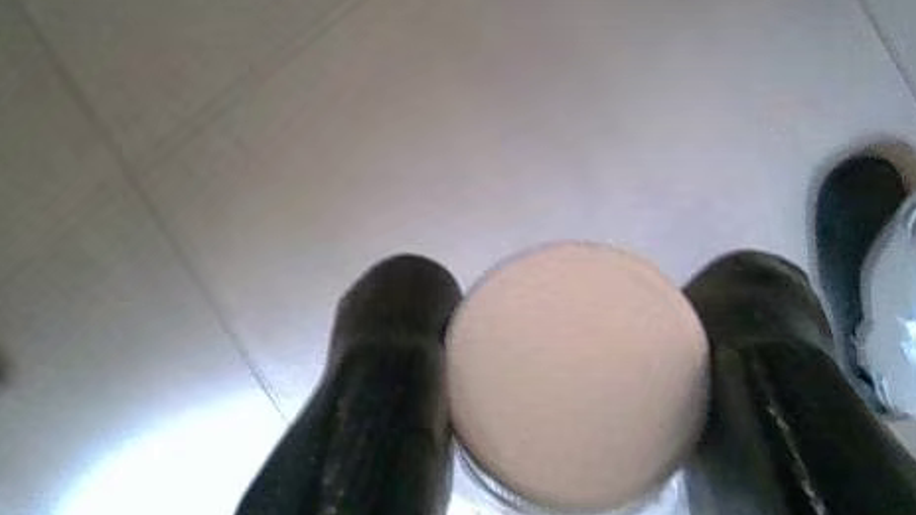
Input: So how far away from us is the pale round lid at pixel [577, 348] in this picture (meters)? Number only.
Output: 0.084
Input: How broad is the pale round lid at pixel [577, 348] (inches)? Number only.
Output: 1.0
